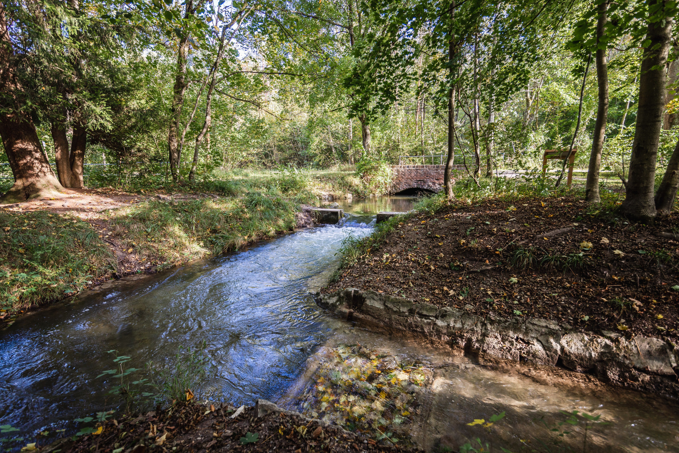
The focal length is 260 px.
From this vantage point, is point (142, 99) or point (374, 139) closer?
point (142, 99)

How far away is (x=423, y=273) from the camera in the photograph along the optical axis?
3989mm

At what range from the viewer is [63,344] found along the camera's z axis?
11.1 ft

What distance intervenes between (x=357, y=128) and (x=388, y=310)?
71.1ft

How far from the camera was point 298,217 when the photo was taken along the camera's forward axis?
10.1 metres

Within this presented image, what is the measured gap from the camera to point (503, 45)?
15.7ft

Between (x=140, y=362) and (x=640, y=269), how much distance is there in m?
5.67

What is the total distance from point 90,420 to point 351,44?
749 inches

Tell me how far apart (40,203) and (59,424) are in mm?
6643

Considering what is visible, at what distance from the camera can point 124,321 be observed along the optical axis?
3.91 metres

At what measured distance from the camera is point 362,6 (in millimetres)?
3610

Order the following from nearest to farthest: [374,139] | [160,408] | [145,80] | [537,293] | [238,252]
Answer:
[160,408] < [537,293] < [238,252] < [145,80] < [374,139]

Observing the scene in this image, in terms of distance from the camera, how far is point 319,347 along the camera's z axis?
10.5ft

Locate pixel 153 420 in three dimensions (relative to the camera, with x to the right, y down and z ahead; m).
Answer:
(-1.40, 1.46, 2.00)

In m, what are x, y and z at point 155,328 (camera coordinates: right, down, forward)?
(-2.61, 1.45, 3.77)

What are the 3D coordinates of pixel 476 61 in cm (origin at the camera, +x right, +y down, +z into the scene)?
(271, -326, 517)

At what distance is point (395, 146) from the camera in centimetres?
2331

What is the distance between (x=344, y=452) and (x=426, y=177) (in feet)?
54.2

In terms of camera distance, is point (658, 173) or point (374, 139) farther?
point (374, 139)

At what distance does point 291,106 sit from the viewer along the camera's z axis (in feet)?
57.0

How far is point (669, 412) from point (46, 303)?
7.64 meters

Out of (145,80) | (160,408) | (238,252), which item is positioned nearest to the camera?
(160,408)

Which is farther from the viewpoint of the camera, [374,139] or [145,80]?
[374,139]
